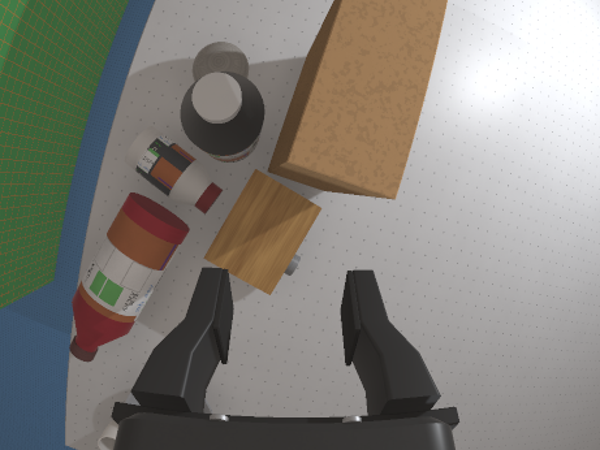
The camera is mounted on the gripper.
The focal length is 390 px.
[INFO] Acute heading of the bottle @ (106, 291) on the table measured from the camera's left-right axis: 57 degrees
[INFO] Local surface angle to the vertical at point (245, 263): 90 degrees
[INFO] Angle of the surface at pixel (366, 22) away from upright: 90 degrees
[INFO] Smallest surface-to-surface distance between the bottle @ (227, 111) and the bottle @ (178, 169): 1.1 cm
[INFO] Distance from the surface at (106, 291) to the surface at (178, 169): 13.4 cm
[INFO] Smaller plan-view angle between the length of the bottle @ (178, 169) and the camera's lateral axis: 37 degrees
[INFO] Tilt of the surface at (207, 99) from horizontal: 0 degrees
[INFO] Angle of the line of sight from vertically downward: 10 degrees
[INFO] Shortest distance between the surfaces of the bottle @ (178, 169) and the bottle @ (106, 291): 1.5 cm
